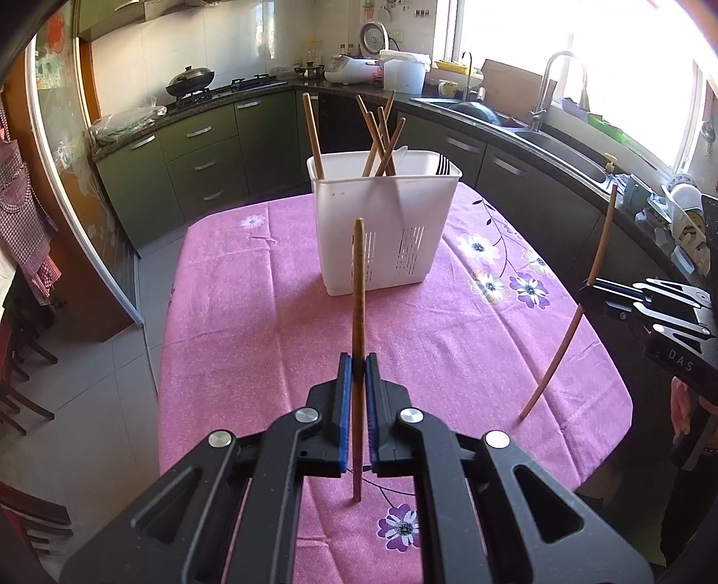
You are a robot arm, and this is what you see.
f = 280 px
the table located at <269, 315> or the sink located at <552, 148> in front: the table
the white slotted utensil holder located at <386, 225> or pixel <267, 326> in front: the white slotted utensil holder located at <386, 225>
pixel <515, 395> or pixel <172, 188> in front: pixel <515, 395>
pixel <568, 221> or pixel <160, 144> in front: pixel <568, 221>
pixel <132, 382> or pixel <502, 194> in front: pixel <502, 194>
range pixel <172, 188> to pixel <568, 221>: 187 centimeters
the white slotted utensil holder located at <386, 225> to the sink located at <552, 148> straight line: 105 centimeters
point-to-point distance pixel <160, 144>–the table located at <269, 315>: 148 centimeters
